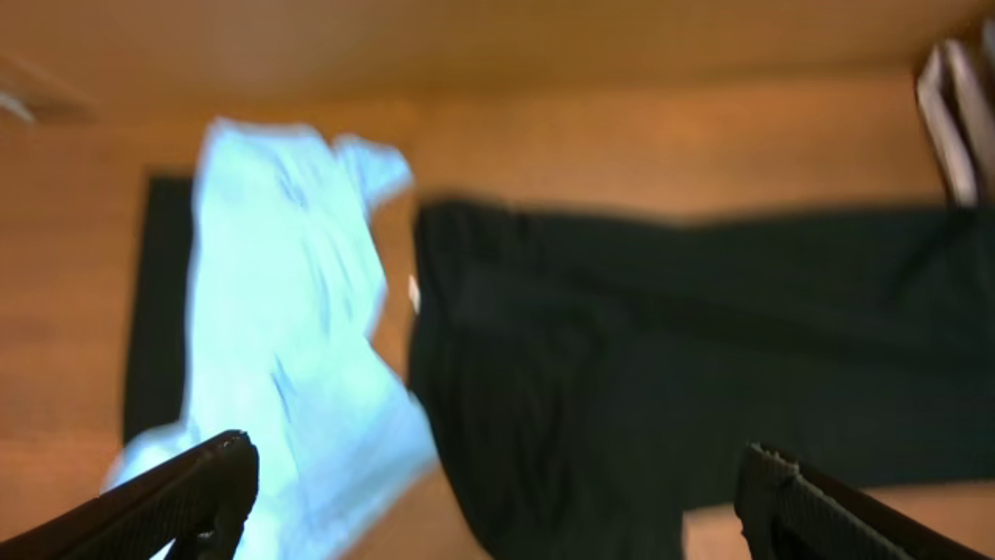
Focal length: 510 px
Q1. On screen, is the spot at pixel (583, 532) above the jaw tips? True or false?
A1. false

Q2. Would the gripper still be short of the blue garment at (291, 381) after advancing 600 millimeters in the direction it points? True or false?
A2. false

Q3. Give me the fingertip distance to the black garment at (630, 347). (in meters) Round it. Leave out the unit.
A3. 0.44

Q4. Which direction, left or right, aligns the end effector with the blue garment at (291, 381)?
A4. left

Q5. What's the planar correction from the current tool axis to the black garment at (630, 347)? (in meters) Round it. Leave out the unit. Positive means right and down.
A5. 0.13, 0.21

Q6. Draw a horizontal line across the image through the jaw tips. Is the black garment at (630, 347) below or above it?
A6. above

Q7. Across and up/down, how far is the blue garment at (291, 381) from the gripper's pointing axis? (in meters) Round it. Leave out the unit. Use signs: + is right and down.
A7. -0.20, 0.23

